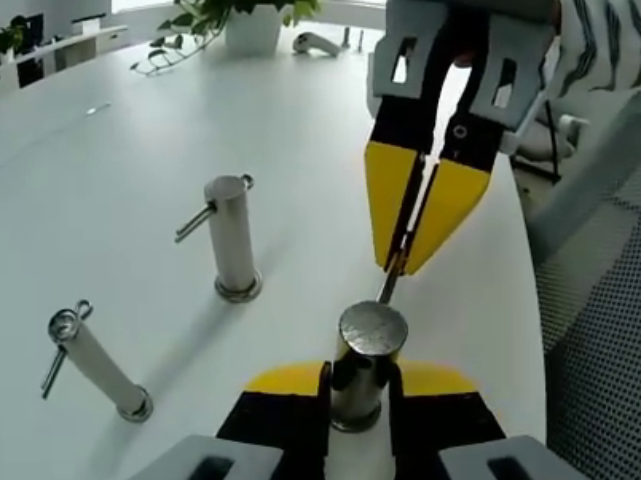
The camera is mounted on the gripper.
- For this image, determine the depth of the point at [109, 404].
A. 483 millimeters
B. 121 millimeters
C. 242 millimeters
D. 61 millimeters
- B
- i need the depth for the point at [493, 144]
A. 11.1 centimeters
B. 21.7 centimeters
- A
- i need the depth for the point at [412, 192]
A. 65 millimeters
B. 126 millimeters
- B
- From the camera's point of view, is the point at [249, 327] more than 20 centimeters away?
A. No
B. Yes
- A
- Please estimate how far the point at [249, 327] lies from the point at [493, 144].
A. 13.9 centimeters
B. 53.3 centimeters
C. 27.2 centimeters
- A
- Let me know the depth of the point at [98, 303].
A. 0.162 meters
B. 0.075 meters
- A
